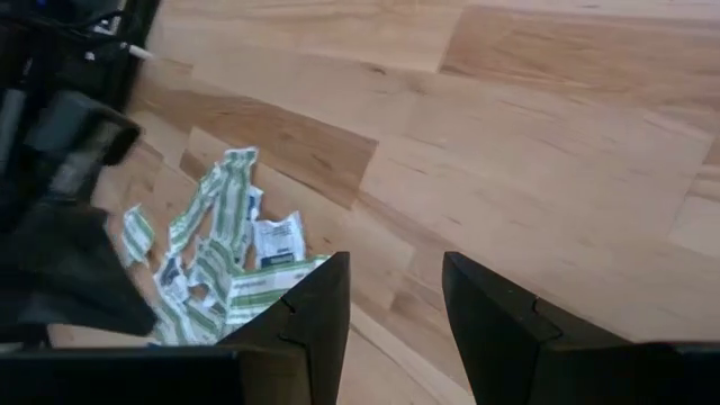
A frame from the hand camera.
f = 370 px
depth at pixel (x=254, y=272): 25.0 centimeters
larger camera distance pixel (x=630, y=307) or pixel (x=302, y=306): pixel (x=630, y=307)
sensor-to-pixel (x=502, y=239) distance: 15.9 centimeters
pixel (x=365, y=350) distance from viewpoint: 19.0 centimeters
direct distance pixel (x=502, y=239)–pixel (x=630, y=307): 5.1 centimeters
